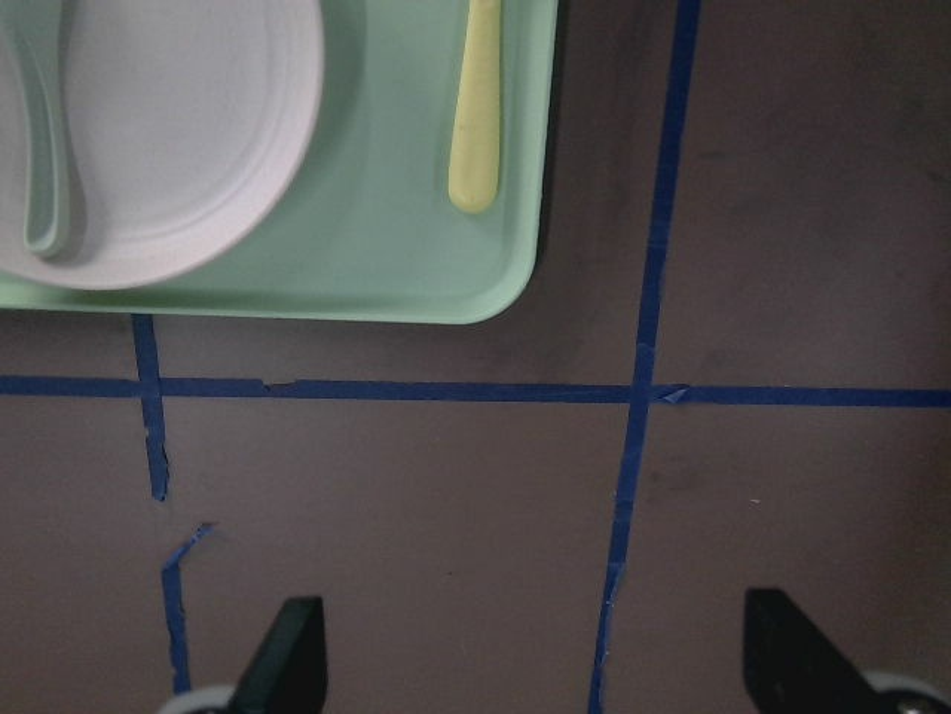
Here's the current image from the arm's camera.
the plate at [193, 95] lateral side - left
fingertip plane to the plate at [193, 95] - 0.147 m
